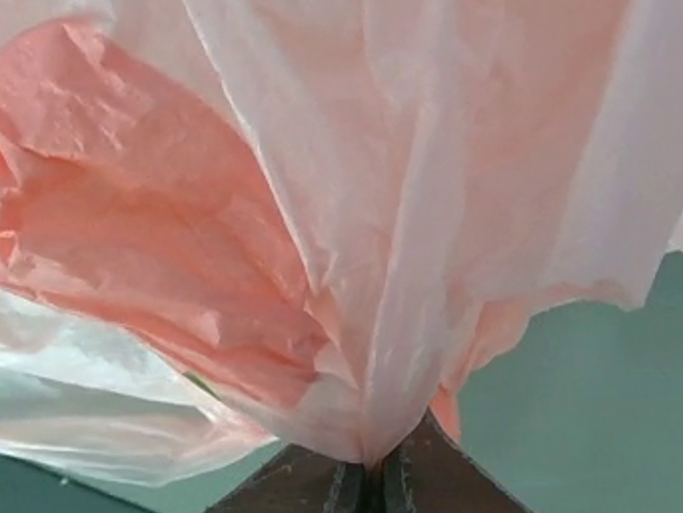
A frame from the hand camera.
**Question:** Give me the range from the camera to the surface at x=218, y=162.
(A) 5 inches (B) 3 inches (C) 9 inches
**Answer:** (A)

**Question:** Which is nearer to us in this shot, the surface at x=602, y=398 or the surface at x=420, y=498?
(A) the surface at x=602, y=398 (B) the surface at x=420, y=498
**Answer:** (B)

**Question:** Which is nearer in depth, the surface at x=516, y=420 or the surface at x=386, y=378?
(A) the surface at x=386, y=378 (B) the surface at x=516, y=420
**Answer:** (A)

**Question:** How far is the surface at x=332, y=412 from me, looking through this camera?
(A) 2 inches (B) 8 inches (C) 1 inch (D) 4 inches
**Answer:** (D)

